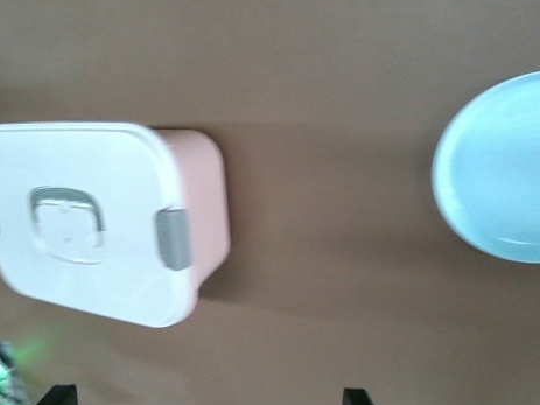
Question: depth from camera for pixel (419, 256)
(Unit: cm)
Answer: Estimated at 52.8cm.

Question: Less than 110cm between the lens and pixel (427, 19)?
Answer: yes

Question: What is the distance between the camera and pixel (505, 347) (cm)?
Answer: Estimated at 51.6cm.

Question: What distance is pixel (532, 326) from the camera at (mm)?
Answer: Roughly 498mm from the viewpoint.

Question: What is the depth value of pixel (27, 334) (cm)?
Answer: Roughly 91.9cm.

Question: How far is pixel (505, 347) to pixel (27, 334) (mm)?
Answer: They're about 893mm apart.

